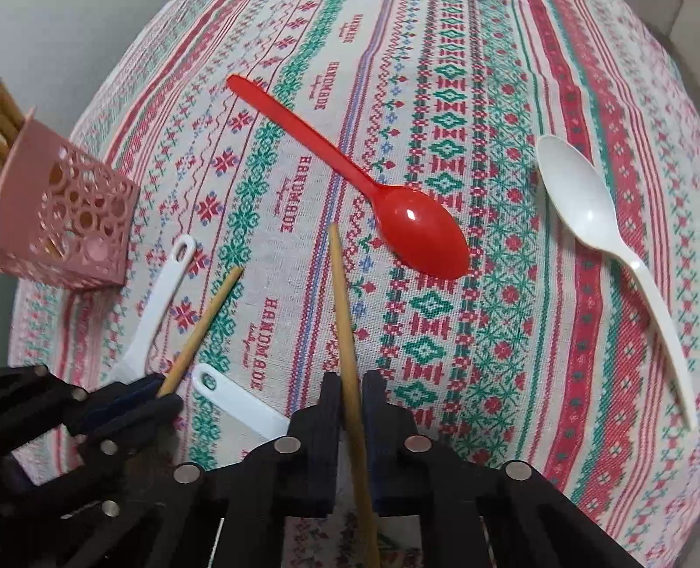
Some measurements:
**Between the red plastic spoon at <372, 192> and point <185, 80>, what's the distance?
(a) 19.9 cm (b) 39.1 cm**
a

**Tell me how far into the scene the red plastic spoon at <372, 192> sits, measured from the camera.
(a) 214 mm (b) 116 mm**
b

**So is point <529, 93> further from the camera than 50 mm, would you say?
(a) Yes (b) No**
a

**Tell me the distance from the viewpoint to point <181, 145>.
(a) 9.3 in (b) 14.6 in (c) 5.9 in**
c

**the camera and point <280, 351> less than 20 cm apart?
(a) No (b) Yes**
b

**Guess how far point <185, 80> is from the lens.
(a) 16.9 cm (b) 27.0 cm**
a

